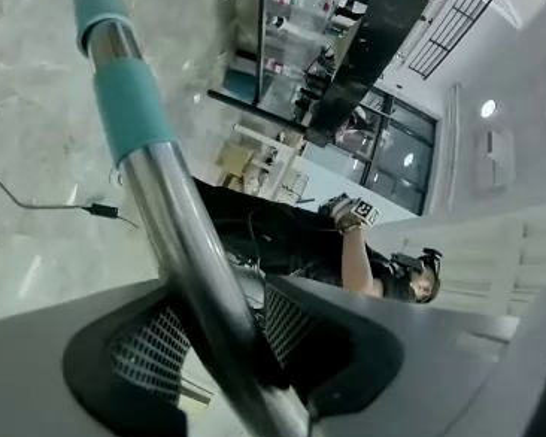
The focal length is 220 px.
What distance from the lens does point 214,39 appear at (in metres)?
0.991

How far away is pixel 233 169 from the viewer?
236.5cm

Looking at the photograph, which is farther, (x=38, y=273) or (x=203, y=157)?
(x=203, y=157)

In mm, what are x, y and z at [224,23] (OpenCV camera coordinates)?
(-246, -1140, 986)

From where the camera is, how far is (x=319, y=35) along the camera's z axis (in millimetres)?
872

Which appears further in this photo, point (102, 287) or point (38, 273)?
point (102, 287)

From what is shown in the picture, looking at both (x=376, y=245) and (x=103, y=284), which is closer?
(x=103, y=284)

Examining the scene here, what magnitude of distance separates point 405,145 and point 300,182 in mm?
3896

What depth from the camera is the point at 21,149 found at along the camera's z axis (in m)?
0.370

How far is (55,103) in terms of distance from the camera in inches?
15.87

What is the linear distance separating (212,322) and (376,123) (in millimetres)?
7625

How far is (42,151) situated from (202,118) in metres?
1.141

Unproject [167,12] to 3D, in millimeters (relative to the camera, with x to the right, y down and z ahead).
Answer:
(-388, -798, 581)

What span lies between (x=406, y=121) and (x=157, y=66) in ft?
26.539

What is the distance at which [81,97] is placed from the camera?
47.7cm

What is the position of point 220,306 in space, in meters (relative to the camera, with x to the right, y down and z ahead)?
(-0.018, 0.032, 0.080)

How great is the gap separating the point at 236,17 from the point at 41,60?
1.246 m

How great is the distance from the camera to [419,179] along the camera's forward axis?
639.2 cm

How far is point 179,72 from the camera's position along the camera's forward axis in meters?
0.896

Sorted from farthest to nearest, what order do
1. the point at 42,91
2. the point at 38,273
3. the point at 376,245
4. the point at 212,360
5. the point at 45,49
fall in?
the point at 376,245
the point at 38,273
the point at 42,91
the point at 45,49
the point at 212,360

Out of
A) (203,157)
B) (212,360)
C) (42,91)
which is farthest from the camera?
(203,157)

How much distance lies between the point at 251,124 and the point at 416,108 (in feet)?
23.807

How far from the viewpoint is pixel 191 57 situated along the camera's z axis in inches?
35.70
